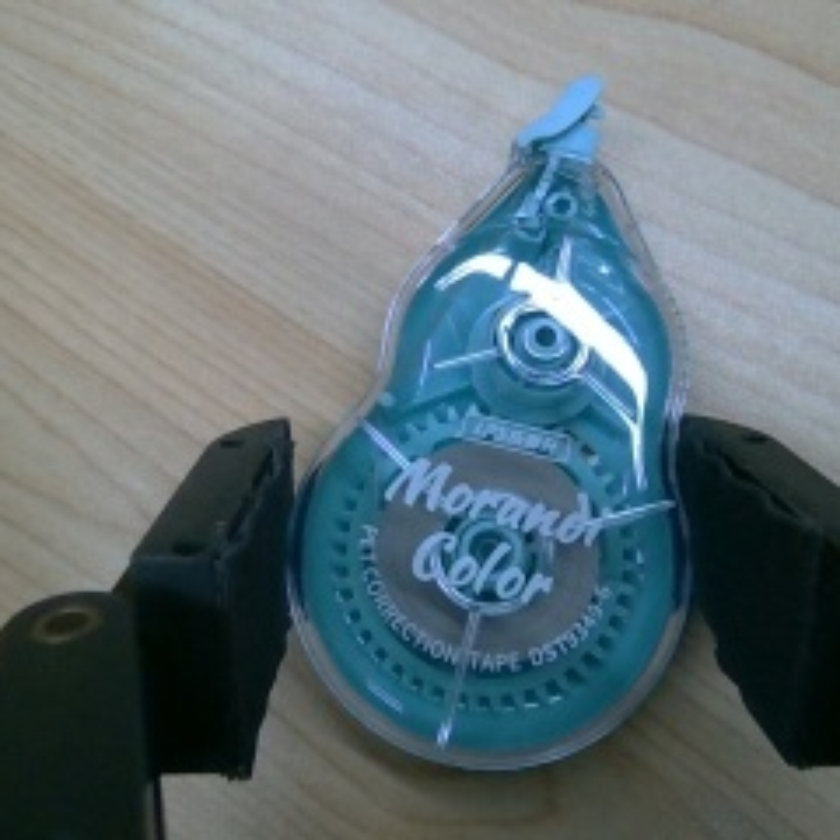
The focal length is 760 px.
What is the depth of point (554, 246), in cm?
8.7
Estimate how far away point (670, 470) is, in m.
0.087
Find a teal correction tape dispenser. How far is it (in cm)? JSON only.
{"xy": [488, 565], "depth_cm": 8.3}
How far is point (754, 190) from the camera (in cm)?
11.7
